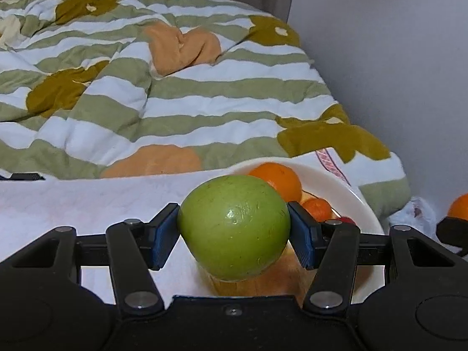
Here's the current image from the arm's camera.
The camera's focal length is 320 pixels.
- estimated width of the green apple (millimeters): 45
